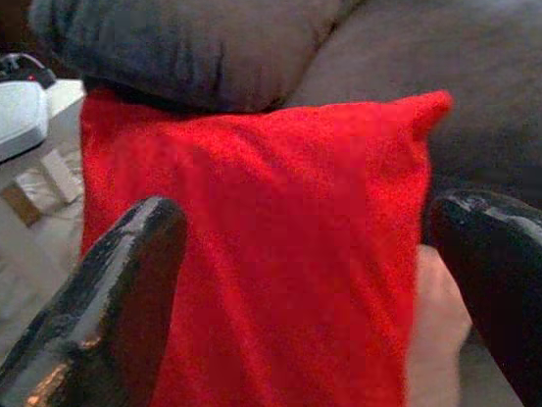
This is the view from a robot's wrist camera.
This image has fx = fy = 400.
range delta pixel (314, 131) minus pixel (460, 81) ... -0.079 meters
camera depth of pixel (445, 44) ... 0.345 meters
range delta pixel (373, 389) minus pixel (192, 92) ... -0.103 meters
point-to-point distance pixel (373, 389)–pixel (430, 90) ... 0.232 meters
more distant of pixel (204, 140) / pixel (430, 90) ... pixel (430, 90)
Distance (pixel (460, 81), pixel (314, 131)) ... 0.158 meters
